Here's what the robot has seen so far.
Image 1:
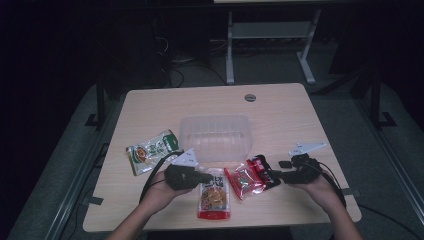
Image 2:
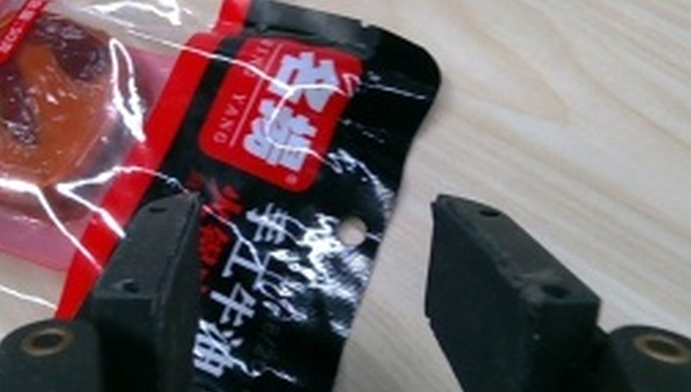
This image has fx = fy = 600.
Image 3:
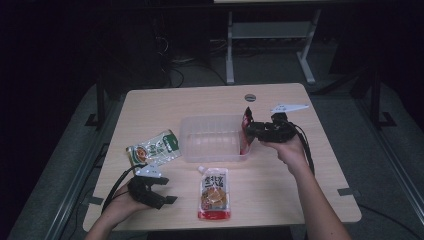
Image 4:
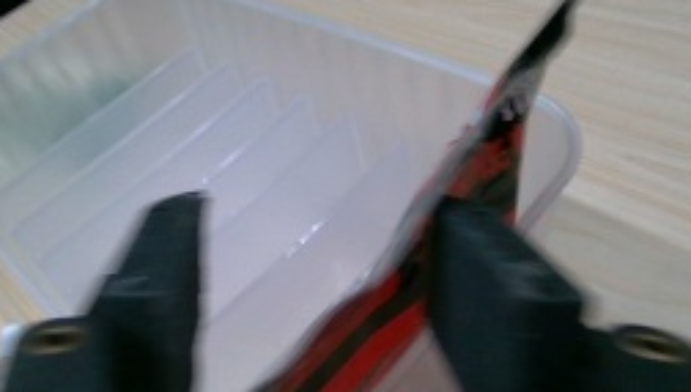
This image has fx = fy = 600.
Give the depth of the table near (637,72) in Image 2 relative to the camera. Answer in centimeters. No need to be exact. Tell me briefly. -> Estimated at 18 centimeters.
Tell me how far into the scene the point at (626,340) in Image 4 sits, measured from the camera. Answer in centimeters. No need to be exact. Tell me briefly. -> Roughly 7 centimeters.
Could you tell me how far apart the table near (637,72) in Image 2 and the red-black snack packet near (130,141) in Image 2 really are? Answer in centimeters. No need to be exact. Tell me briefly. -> Approximately 14 centimeters.
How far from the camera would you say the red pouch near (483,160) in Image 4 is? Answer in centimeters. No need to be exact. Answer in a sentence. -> The depth is 12 centimeters.
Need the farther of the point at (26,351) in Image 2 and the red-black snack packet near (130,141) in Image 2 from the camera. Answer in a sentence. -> That's the red-black snack packet near (130,141) in Image 2.
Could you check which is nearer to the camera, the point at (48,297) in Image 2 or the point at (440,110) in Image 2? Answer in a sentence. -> I'd say the point at (48,297) in Image 2.
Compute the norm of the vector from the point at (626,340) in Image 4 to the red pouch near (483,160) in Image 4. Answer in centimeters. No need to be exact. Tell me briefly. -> Approximately 5 centimeters.
